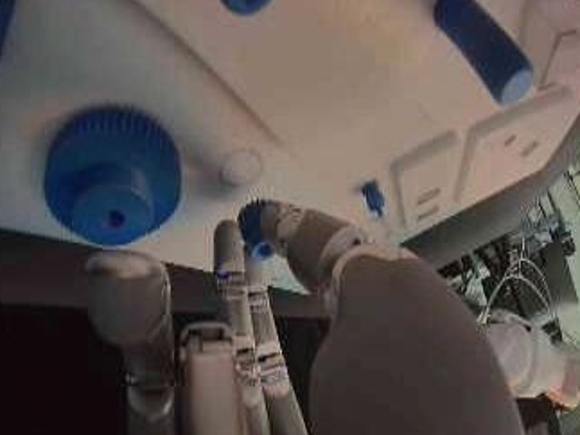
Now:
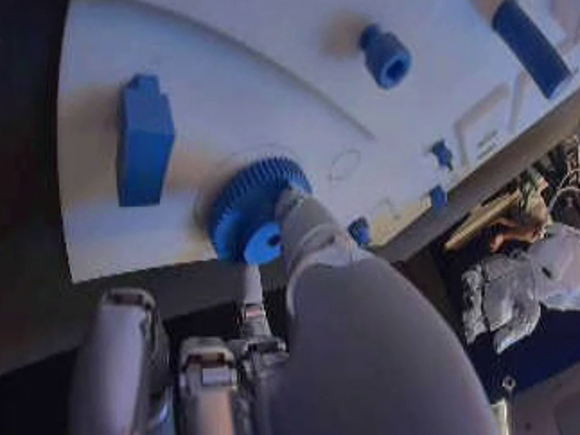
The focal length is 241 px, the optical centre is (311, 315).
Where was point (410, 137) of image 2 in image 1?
[332, 163]
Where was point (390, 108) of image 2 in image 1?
[294, 98]
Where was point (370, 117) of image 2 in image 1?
[262, 100]
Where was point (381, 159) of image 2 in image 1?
[291, 177]
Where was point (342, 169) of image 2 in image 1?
[235, 174]
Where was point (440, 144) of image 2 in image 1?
[372, 185]
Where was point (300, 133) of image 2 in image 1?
[169, 101]
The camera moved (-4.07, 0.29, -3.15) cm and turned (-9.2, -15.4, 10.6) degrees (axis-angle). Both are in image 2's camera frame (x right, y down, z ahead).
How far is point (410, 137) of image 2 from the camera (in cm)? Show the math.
Same point in image 1: (332, 163)
Lens distortion: too large to triangulate
Depth by eye ≈ 14.1 cm
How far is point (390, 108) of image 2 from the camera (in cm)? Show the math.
Same point in image 1: (294, 98)
Lens distortion: too large to triangulate
Depth by eye ≈ 10.2 cm
